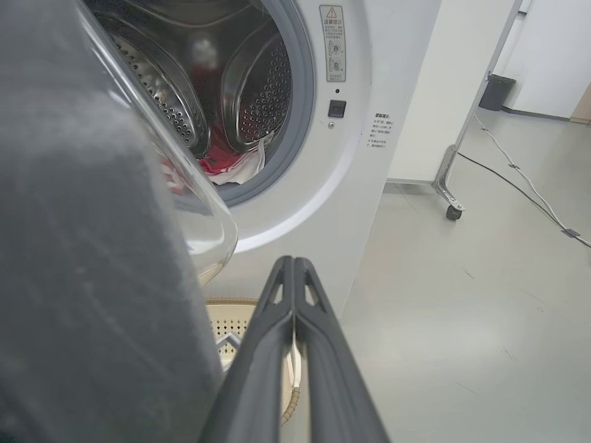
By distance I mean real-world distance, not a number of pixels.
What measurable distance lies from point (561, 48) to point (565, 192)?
6.626 feet

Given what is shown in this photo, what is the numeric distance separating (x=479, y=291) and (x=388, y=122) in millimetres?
676

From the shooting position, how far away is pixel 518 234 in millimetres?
1137

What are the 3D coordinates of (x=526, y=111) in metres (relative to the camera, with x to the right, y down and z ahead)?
(2.297, -1.095, 2.946)

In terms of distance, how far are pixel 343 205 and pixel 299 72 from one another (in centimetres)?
20.3

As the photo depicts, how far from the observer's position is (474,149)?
6.332ft

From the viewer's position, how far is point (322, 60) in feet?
1.220

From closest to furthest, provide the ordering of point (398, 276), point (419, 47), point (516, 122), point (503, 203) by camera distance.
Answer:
1. point (419, 47)
2. point (398, 276)
3. point (503, 203)
4. point (516, 122)

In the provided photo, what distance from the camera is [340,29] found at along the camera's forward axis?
13.81 inches

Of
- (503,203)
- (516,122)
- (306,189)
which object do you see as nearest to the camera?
(306,189)

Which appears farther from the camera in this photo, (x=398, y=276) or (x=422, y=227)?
(x=422, y=227)

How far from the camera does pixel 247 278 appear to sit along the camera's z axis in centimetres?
54.5

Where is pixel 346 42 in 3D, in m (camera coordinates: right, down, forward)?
(0.061, -0.211, 0.360)

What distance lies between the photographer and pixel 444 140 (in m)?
1.134

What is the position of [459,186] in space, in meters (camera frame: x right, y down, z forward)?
(0.785, -0.168, 1.432)

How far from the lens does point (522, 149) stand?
205.2 cm

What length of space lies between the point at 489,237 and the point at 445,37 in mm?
690

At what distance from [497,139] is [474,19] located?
5.275 ft

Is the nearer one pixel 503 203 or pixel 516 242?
pixel 516 242

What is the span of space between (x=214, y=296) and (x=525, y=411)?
65.7cm

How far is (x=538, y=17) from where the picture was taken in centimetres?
254.5

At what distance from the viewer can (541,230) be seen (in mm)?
1183

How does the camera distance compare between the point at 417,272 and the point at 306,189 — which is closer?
the point at 306,189
